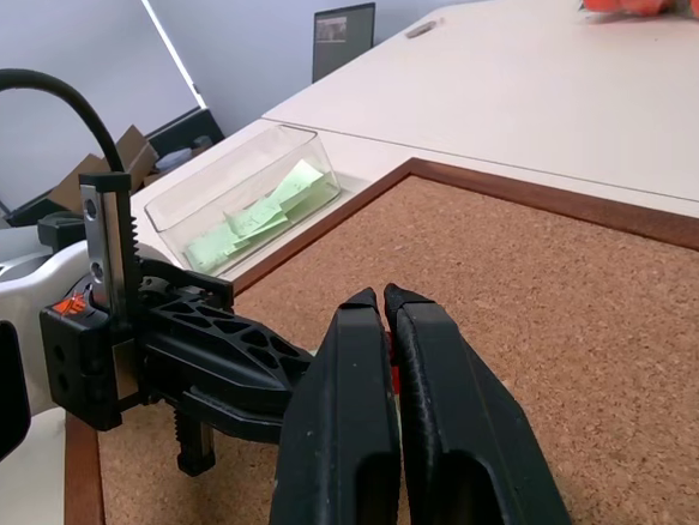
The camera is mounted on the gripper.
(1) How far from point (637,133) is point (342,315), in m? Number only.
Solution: 0.281
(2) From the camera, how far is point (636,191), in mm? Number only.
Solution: 246
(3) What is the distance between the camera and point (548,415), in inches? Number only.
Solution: 6.4
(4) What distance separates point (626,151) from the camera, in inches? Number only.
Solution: 10.8
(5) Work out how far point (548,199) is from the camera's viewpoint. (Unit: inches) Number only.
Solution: 10.0
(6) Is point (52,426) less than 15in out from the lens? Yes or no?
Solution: Yes
